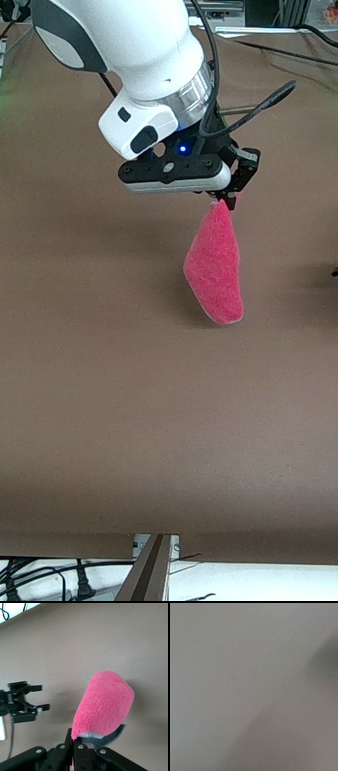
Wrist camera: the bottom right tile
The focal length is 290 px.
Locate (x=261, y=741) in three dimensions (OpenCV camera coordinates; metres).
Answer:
(0.009, 0.059, 0.317)

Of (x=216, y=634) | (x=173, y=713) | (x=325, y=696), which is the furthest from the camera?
(x=325, y=696)

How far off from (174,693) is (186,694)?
0.012m

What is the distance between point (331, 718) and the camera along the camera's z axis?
0.354 m

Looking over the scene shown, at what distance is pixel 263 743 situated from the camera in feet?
1.039

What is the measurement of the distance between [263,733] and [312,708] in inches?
2.86

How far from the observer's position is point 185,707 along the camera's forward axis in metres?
0.303

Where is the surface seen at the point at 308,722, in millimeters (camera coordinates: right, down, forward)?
(67, 43, 342)

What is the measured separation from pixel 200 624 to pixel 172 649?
4.5 cm

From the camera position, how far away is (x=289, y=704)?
34.2 centimetres

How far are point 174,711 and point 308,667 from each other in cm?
17.2

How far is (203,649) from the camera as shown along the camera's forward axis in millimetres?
328

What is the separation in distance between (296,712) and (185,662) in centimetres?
13.8

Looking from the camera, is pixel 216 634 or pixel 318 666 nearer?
pixel 216 634

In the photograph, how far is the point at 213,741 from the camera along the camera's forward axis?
0.302 meters

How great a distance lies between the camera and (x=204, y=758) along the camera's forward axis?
29.4 cm

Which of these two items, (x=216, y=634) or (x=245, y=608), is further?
(x=245, y=608)

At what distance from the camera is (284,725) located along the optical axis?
33.1 cm

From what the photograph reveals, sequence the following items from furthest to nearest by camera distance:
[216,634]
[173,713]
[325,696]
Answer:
[325,696] → [216,634] → [173,713]

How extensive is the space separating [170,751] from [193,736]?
0.025 m

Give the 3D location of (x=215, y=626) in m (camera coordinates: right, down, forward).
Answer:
(-0.045, -0.072, 0.341)

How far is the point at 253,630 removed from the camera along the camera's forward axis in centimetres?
35.7

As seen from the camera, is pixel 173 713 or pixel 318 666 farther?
pixel 318 666
